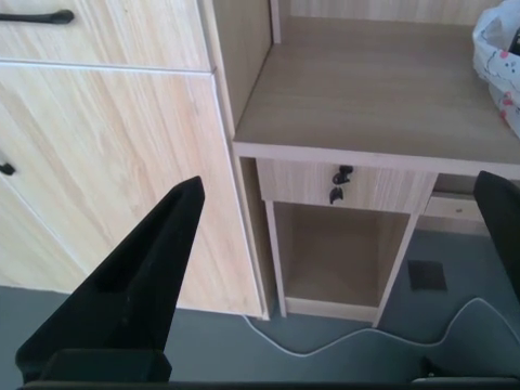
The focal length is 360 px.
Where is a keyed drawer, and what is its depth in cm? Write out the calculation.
Pixel: (382, 190)
Endpoints: (258, 178), (426, 193)
Apparent size = sqrt((426 - 258)^2 + (193 - 178)^2) = 169 px
Actual size ≈ 28.0 cm
Depth = focal length * actual size / apparent size = 360 * 28.0 / 169 = 59.6 cm
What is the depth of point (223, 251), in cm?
75.2
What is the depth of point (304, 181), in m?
0.591
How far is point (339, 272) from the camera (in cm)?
101.1
